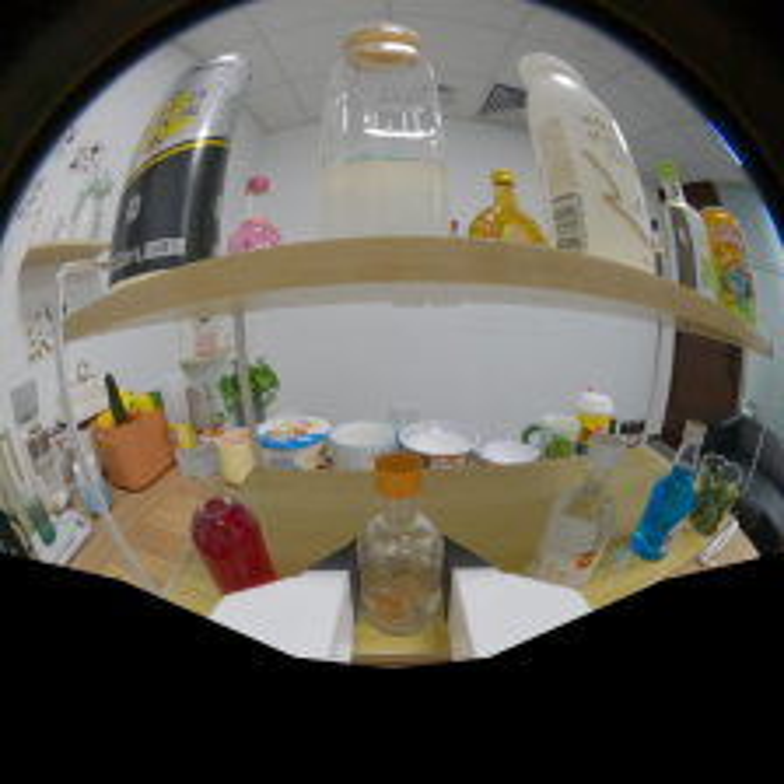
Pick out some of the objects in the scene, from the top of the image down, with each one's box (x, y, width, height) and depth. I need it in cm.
small yellow bottle: [469, 168, 77, 77], 17.6 cm
small pink bottle: [228, 175, 56, 81], 17.7 cm
clear glass bottle: [196, 318, 21, 39], 117.3 cm
green potted plant: [217, 357, 63, 70], 125.4 cm
white bottle: [161, 374, 28, 50], 51.1 cm
white bowl: [329, 420, 67, 49], 55.7 cm
clear glass bottle: [528, 434, 98, 154], 11.4 cm
white bowl: [476, 441, 63, 25], 57.2 cm
red liquid bottle: [189, 462, 87, 133], 11.5 cm

